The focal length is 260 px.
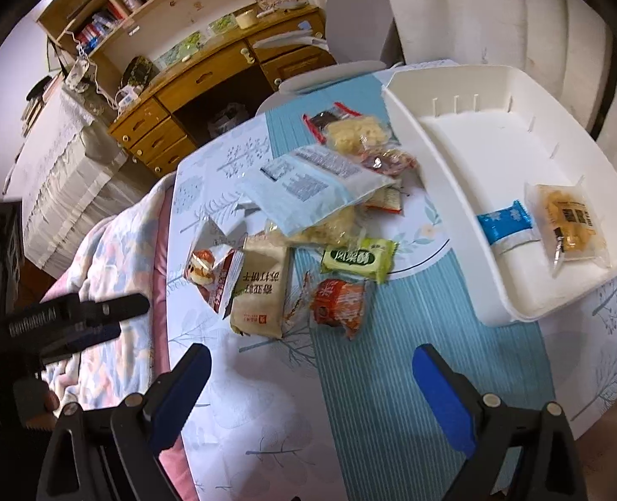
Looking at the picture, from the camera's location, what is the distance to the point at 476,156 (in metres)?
0.268

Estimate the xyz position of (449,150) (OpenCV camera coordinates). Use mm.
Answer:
(184, -136, 285)

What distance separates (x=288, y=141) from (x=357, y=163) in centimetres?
17.4

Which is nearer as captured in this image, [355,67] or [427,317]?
[427,317]

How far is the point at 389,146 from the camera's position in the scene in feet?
1.033

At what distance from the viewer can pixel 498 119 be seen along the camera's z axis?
28.1 cm

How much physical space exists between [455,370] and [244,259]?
25.4 cm

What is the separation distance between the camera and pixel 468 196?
249mm

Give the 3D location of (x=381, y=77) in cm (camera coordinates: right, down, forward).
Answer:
(14.0, -34.5, 40.8)

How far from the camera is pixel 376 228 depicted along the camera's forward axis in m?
0.275

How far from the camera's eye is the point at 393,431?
18.1 centimetres

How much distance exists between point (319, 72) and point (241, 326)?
1.621ft

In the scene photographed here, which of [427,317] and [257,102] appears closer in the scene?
[427,317]

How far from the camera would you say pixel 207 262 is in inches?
10.27

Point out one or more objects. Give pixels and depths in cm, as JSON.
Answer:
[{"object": "table", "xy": [353, 425], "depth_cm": 19.6}, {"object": "large pale-blue bag", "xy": [307, 189], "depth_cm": 24.7}, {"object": "white tray", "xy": [450, 201], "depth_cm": 19.6}, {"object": "green packet", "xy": [359, 258], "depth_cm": 24.7}, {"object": "red wrapped snack", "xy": [339, 305], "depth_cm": 21.9}]

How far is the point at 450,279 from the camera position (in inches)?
8.85

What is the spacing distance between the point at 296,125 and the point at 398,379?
405 mm
